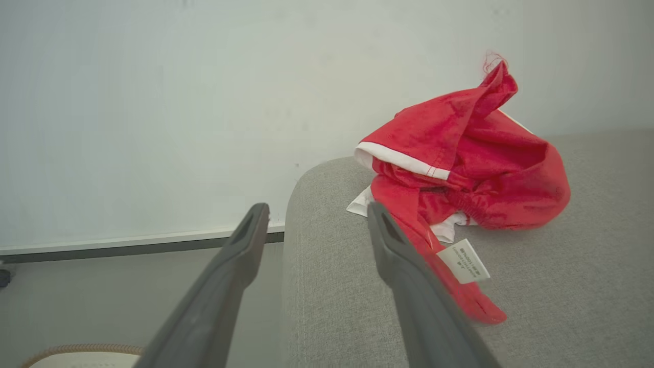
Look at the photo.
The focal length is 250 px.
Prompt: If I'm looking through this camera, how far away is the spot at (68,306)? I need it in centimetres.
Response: Around 61.3 cm

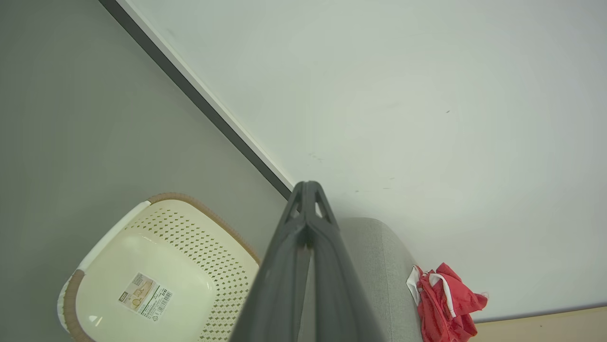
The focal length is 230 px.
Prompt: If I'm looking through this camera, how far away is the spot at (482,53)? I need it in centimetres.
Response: Around 48.6 cm

